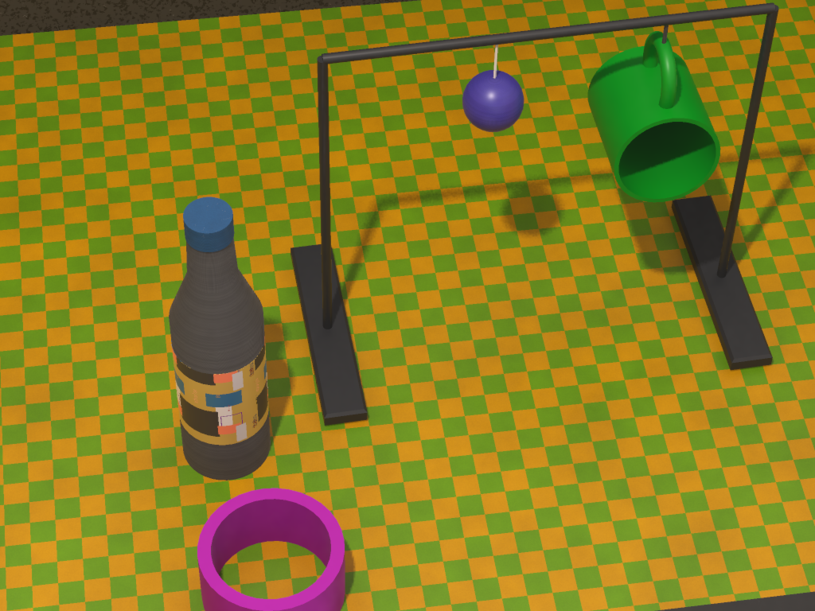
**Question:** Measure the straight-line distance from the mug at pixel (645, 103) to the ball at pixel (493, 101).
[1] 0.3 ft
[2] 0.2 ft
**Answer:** 1

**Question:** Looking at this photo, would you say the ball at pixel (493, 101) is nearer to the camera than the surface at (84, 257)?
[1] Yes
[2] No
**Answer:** 1

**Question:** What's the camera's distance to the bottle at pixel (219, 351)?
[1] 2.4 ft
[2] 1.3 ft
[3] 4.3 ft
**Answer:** 3

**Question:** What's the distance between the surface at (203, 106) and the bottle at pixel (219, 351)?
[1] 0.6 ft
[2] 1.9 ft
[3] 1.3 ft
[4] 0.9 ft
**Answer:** 3

